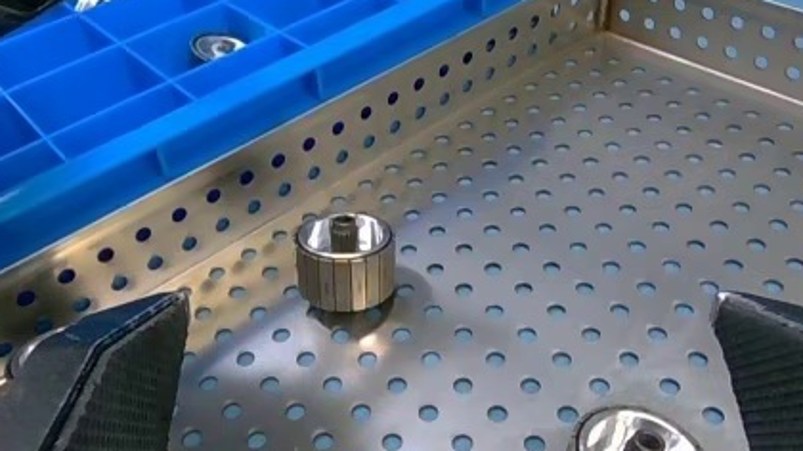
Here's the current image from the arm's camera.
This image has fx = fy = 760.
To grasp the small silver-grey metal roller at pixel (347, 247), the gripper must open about 33 millimetres.
